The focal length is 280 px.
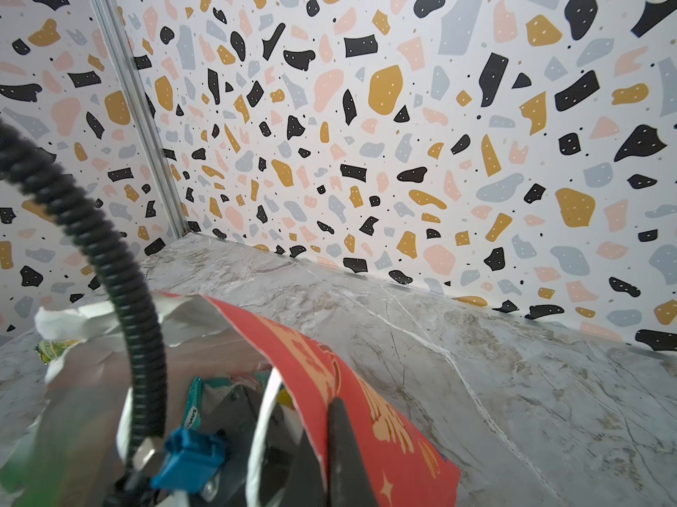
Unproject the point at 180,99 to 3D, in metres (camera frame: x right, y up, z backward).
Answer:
(-0.349, 0.319, -0.611)

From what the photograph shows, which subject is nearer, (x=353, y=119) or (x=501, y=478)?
(x=501, y=478)

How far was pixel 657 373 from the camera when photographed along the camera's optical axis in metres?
0.414

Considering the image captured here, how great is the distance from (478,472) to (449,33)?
50.9 cm

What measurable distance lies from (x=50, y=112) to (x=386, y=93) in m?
0.635

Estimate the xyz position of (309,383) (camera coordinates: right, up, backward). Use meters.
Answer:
(-0.009, -0.037, -0.085)

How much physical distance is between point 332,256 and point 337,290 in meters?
0.105

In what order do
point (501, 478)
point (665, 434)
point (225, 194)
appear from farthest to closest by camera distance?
point (225, 194), point (665, 434), point (501, 478)

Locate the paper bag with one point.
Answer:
(315,350)

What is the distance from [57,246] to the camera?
573 mm

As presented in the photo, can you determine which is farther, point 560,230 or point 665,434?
point 560,230

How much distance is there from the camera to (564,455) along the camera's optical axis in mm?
331

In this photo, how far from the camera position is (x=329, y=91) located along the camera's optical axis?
486 millimetres

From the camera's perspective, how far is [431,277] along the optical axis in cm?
57.3

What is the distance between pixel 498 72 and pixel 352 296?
395 millimetres

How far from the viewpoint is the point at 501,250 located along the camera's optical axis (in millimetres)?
495

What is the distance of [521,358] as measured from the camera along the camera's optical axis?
1.426ft

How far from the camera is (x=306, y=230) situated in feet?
2.127
